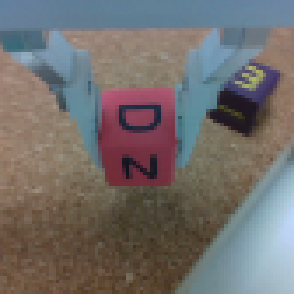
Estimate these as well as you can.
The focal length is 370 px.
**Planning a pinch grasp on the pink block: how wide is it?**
3.3 centimeters.

